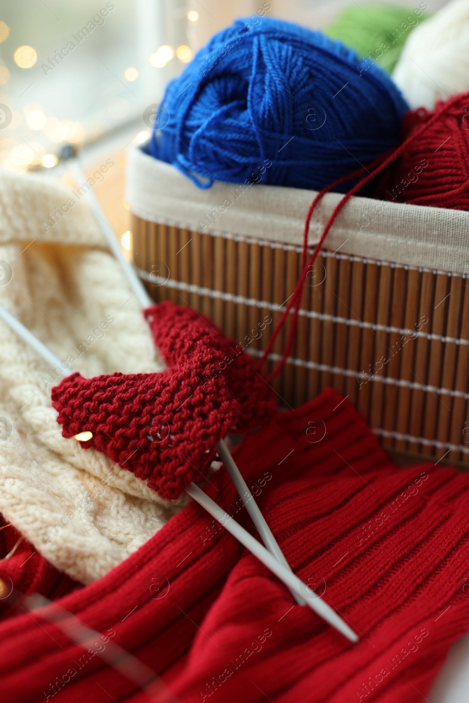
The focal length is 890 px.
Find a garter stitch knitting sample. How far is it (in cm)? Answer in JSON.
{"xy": [165, 404], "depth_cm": 45.5}
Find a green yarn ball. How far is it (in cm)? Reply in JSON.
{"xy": [376, 29], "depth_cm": 63.7}
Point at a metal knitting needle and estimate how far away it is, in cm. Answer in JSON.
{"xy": [219, 447], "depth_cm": 47.0}
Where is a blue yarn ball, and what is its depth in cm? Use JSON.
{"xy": [275, 109], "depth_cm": 49.8}
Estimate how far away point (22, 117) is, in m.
0.692
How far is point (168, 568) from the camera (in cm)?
43.5
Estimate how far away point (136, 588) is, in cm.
42.4
